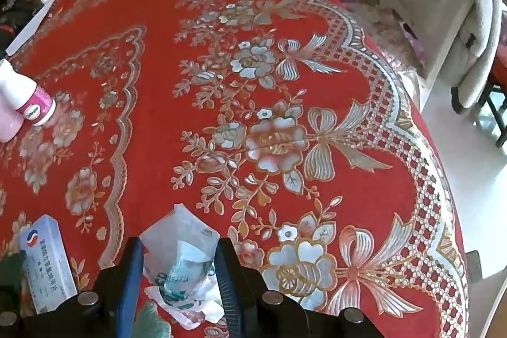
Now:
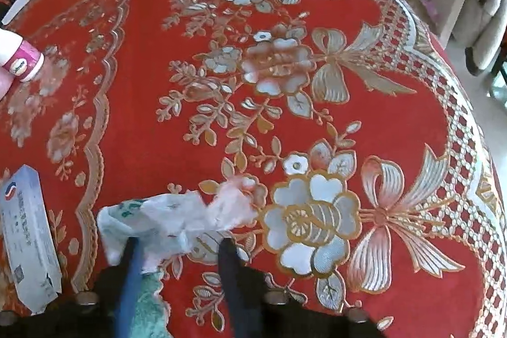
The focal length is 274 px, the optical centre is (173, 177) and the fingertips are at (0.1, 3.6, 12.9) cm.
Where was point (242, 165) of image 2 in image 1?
[244, 232]
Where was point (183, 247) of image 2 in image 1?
[196, 304]
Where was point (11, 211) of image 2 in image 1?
[34, 257]
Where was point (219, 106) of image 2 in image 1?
[226, 180]
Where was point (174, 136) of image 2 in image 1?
[187, 204]
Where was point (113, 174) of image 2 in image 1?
[133, 232]
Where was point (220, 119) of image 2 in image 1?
[227, 192]
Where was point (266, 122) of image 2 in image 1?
[265, 196]
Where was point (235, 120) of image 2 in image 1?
[240, 193]
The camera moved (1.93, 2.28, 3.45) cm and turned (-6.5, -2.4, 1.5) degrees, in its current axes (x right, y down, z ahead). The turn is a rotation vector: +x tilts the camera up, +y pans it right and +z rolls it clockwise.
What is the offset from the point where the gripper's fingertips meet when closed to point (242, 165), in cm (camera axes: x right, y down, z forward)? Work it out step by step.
In image 1: (244, 232)
Lens distortion: too large to triangulate
Estimated depth ≈ 14.7 cm
Right of the camera = (x − centre x) × depth ÷ focal length = (242 − 173) × 14.7 ÷ 274 = 3.7 cm
Down from the camera = (y − centre y) × depth ÷ focal length = (165 − 177) × 14.7 ÷ 274 = -0.6 cm
From the fingertips = (right, down, depth) − fingertips = (3.7, -0.6, 14.7) − (0.1, 3.6, 12.9) = (3.6, -4.2, 1.8) cm
Between the fingers? no
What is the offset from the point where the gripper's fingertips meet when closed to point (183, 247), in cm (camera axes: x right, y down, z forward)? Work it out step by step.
In image 1: (196, 304)
Lens distortion: too large to triangulate
Estimated depth ≈ 13.7 cm
Right of the camera = (x − centre x) × depth ÷ focal length = (183 − 173) × 13.7 ÷ 274 = 0.5 cm
Down from the camera = (y − centre y) × depth ÷ focal length = (247 − 177) × 13.7 ÷ 274 = 3.5 cm
From the fingertips = (right, down, depth) − fingertips = (0.5, 3.5, 13.7) − (0.1, 3.6, 12.9) = (0.4, -0.1, 0.8) cm
Between the fingers? maybe
